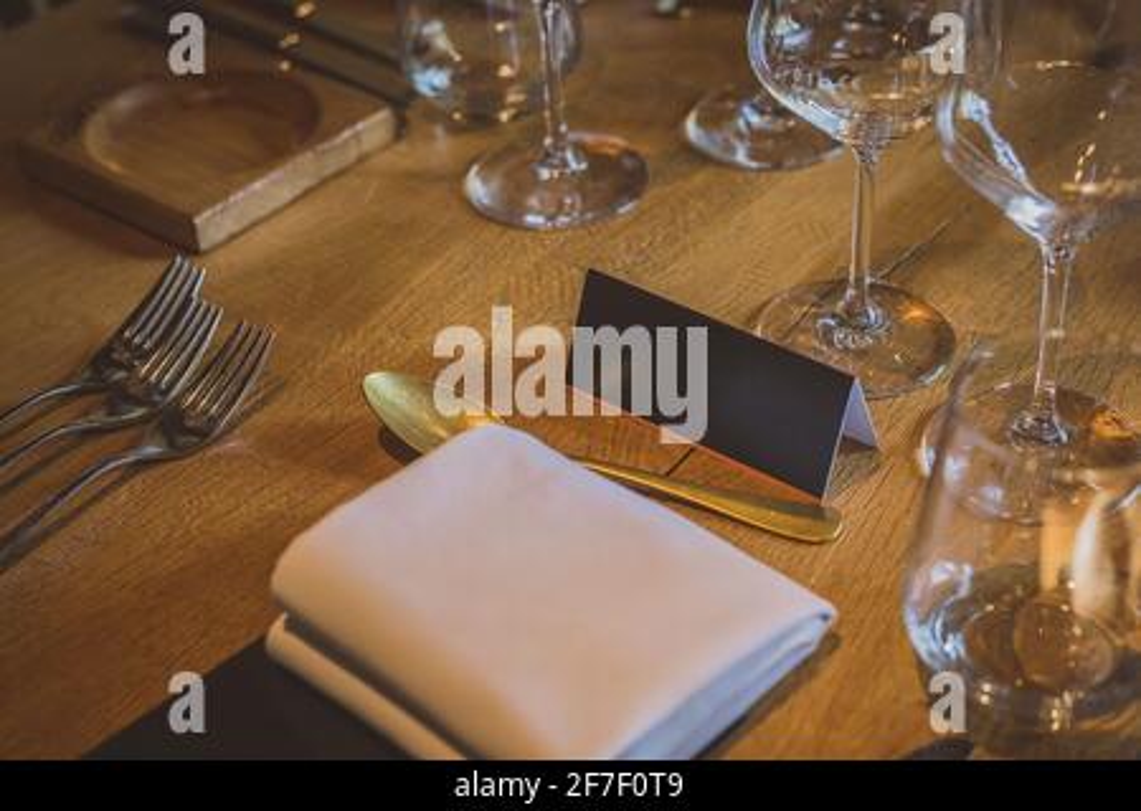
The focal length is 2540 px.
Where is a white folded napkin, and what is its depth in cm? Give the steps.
Position in the image: (533, 614)
Endpoints: (275, 584), (812, 644)
Size in the image = sqrt((812 - 275)^2 + (644 - 584)^2) = 540 px
Real size ≈ 17.6 cm
Depth = focal length * real size / size in the image = 2540 * 17.6 / 540 = 82.8 cm
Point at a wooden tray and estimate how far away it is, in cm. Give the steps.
Position in the image: (206, 148)
Endpoints: (29, 171), (396, 125)
Size in the image = sqrt((396 - 29)^2 + (171 - 125)^2) = 370 px
Real size ≈ 16.9 cm
Depth = focal length * real size / size in the image = 2540 * 16.9 / 370 = 116.0 cm
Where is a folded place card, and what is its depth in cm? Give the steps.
Position in the image: (726, 381)
Endpoints: (576, 320), (873, 444)
Size in the image = sqrt((873 - 576)^2 + (444 - 320)^2) = 322 px
Real size ≈ 11.9 cm
Depth = focal length * real size / size in the image = 2540 * 11.9 / 322 = 93.9 cm
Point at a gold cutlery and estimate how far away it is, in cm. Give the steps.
Position in the image: (439, 429)
Endpoints: (368, 394), (835, 536)
Size in the image = sqrt((835 - 368)^2 + (536 - 394)^2) = 488 px
Real size ≈ 18.4 cm
Depth = focal length * real size / size in the image = 2540 * 18.4 / 488 = 95.8 cm
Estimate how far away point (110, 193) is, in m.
1.129
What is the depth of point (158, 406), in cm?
99.2
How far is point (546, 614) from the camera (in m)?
0.822
